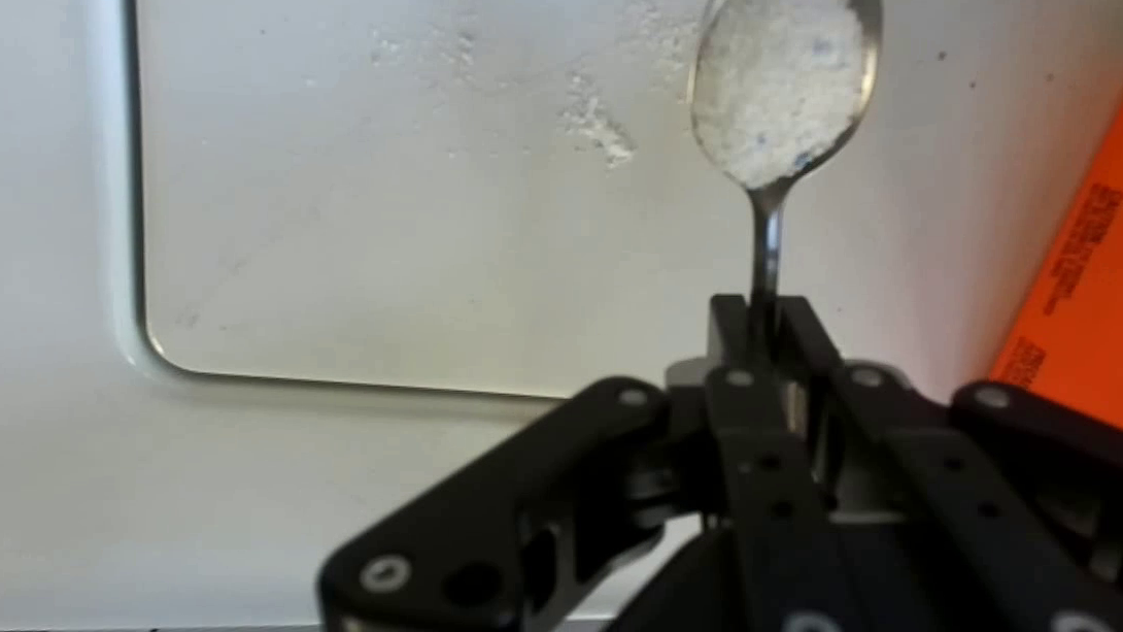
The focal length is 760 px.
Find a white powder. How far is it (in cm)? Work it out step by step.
Pixel: (776, 94)
Edges: (714, 21), (845, 127)
Apparent size = √((845 − 714)² + (127 − 21)²) = 169 px
Real size ≈ 3.6 cm
Depth = focal length × real size ÷ apparent size = 760 × 3.6 ÷ 169 = 16.2 cm
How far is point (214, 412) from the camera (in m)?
0.22
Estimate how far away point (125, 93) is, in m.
0.18
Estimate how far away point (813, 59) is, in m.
0.15
